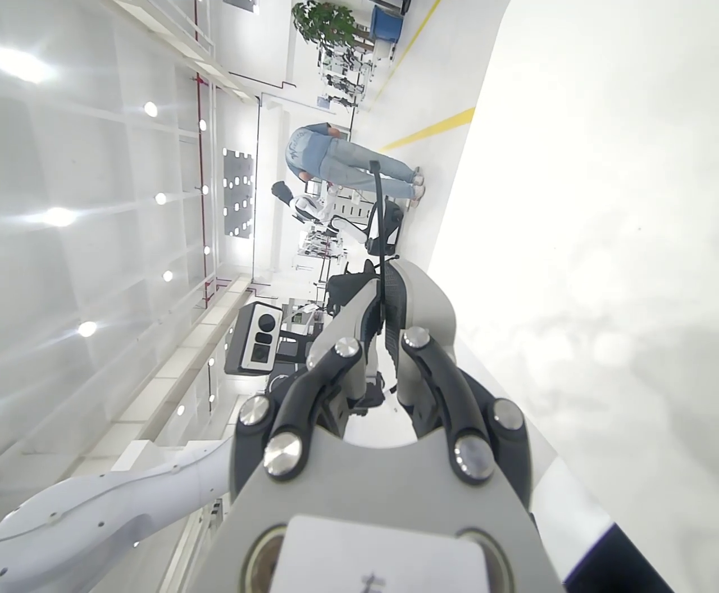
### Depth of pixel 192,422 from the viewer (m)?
Approximately 5.406 meters.

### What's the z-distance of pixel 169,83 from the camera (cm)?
Somewhere near 480.1 centimeters.

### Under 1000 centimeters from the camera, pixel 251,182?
Yes

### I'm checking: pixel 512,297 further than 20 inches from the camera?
No

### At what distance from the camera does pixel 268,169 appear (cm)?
642.9 centimeters.

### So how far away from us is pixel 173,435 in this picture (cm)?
482.4 centimeters.

